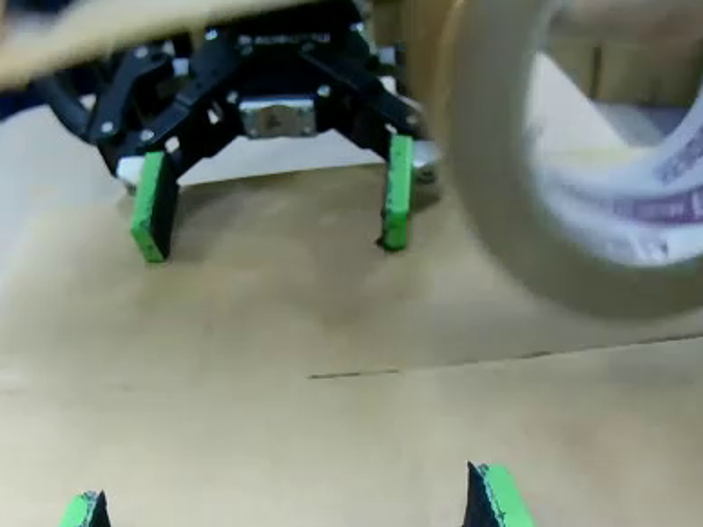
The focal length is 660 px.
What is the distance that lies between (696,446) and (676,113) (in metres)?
2.801

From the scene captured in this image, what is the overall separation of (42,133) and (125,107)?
42.7 cm

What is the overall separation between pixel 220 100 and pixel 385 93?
0.216ft

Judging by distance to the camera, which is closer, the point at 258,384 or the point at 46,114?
the point at 258,384

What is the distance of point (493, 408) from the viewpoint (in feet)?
0.548

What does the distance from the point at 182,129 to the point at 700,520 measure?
22.2 cm

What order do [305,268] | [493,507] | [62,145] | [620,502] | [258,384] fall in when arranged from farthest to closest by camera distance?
[62,145]
[305,268]
[258,384]
[620,502]
[493,507]

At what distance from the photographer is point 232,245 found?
0.833ft

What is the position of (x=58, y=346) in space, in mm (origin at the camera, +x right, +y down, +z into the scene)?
(-92, 25, 194)

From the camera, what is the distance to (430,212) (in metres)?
0.262

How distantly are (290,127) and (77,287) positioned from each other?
0.349 feet

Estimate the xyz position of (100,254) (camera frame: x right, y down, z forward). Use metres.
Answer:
(-0.102, -0.005, 0.257)

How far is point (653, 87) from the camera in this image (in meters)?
2.533

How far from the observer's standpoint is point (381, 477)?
0.152 m

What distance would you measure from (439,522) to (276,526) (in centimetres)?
3.8

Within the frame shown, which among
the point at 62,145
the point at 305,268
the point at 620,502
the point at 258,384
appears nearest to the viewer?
the point at 620,502

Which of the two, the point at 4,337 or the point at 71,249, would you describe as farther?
the point at 71,249

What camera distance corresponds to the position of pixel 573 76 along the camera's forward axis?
250.1cm

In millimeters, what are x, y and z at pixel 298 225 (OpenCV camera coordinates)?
(-21, -15, 262)

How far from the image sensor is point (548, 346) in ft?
0.603

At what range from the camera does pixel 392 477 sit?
152mm

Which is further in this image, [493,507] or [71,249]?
[71,249]

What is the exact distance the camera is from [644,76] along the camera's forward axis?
2499mm
